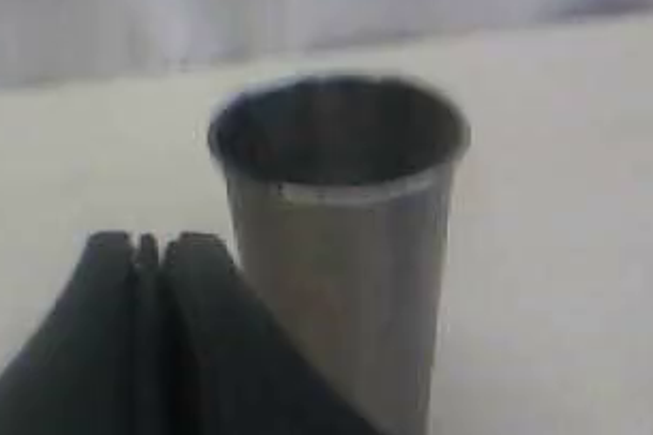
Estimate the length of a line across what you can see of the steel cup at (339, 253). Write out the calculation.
Real size ≈ 7.3 cm
Edges: (236, 239), (441, 268)
Size in the image = √((441 − 236)² + (268 − 239)²) = 207 px
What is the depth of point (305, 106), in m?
0.40
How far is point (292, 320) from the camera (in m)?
0.36
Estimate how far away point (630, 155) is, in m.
0.56
